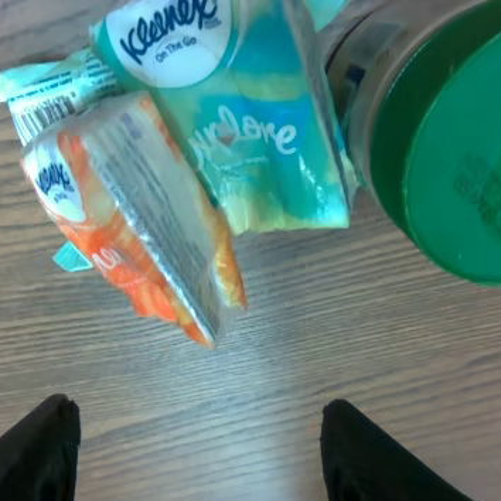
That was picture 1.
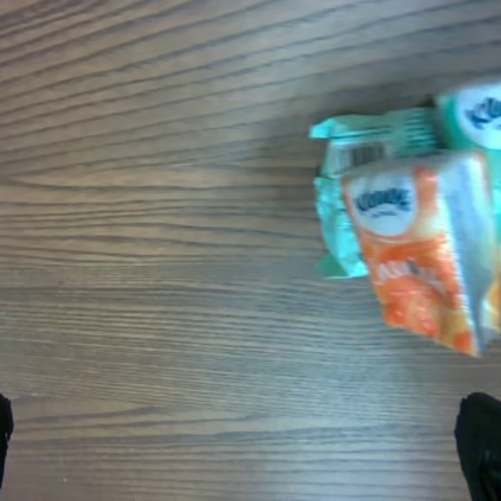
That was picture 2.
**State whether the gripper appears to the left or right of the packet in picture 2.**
Left

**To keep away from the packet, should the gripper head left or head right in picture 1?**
Right

